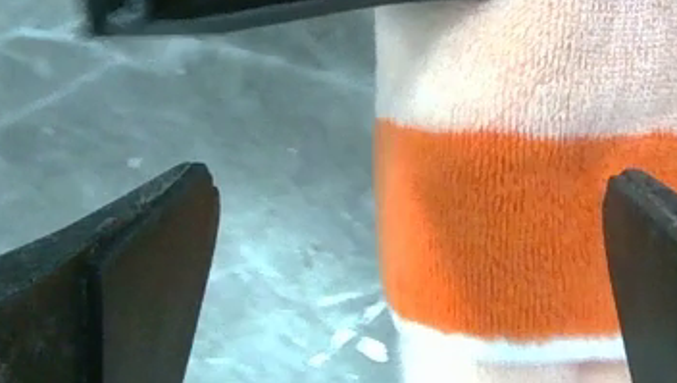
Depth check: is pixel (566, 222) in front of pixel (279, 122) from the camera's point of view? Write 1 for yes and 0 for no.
1
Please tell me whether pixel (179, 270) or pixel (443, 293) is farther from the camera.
The farther one is pixel (443, 293).
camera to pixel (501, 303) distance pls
About 18 centimetres.
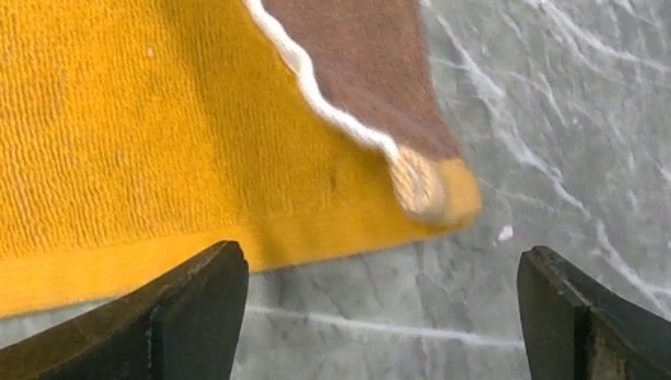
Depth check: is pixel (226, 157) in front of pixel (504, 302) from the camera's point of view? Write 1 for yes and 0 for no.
1
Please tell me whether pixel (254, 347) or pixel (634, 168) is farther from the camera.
The farther one is pixel (634, 168).
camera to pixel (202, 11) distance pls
About 17 centimetres.
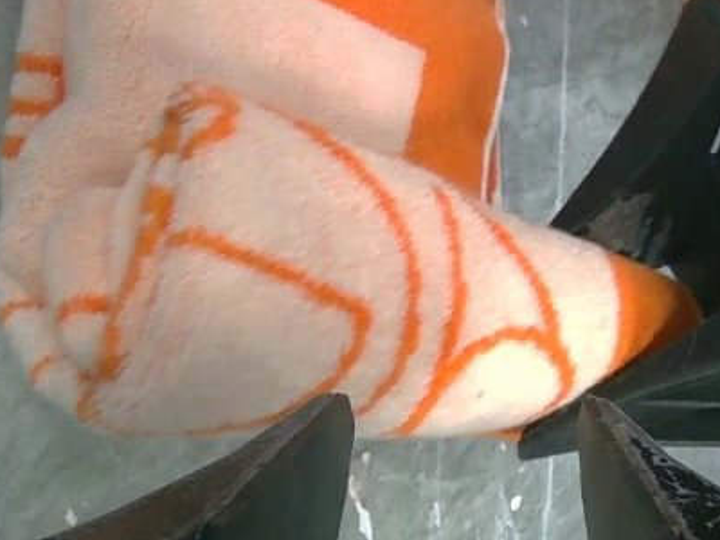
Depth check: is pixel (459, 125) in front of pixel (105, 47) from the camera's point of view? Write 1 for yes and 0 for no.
0
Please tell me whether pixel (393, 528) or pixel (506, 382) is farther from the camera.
The farther one is pixel (393, 528).
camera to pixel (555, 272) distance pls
About 19 centimetres.
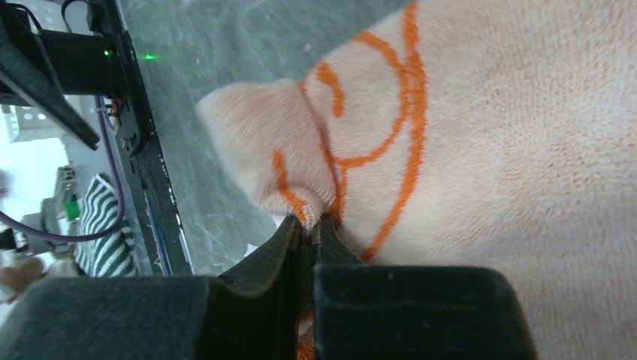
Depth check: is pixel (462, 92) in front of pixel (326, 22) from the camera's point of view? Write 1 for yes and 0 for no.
1
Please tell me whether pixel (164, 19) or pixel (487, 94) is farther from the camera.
The farther one is pixel (164, 19).
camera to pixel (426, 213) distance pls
About 11 centimetres.
